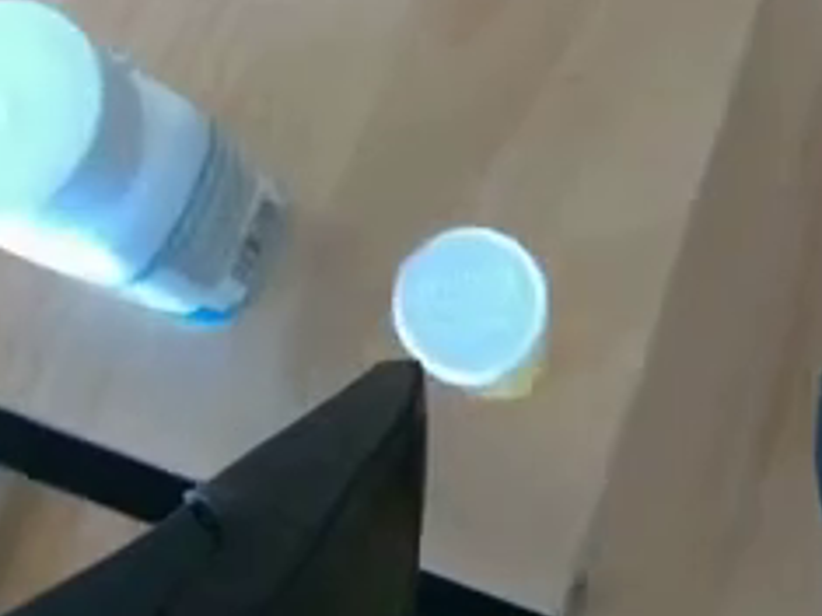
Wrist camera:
Query: How much is the width of the white cap at pixel (473, 285) (cm)? Digits only.
Result: 2.6
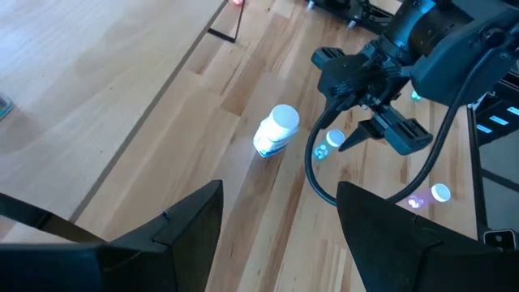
Query: How much is the width of the white bottle at pixel (278, 126) (cm)? Digits only.
Result: 4.8
